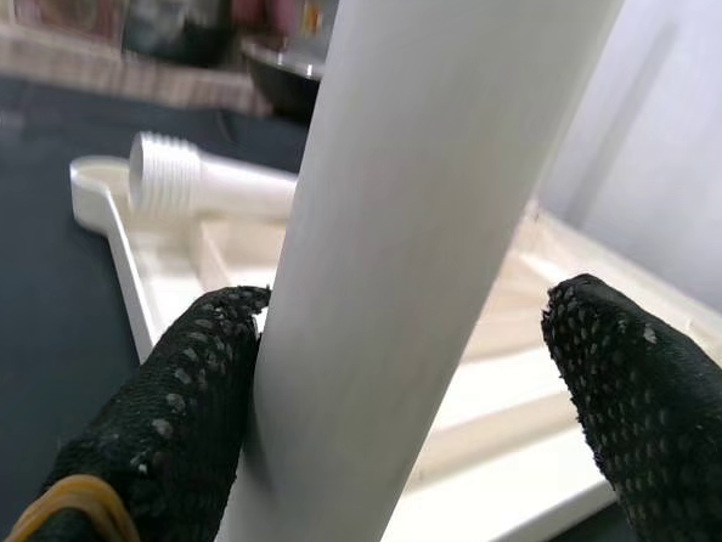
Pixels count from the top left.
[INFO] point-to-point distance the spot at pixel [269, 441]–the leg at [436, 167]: 0.051 m
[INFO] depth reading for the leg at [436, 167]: 0.062 m
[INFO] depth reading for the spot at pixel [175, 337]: 0.074 m
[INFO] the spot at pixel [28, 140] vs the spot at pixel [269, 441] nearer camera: the spot at pixel [269, 441]
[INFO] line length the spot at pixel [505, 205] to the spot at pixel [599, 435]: 0.042 m
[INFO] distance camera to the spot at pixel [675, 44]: 0.592 m
